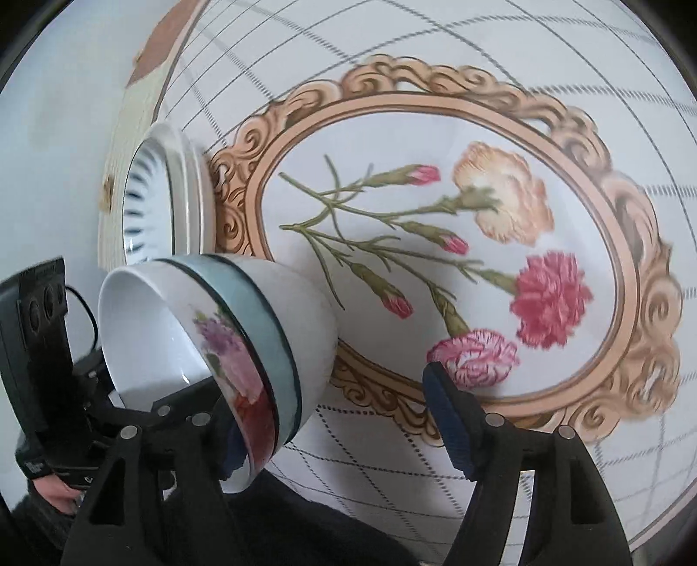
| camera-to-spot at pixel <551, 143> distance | 76 millimeters |
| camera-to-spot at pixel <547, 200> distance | 84 millimeters |
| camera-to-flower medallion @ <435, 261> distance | 114 millimeters |
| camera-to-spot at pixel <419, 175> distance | 108 millimeters |
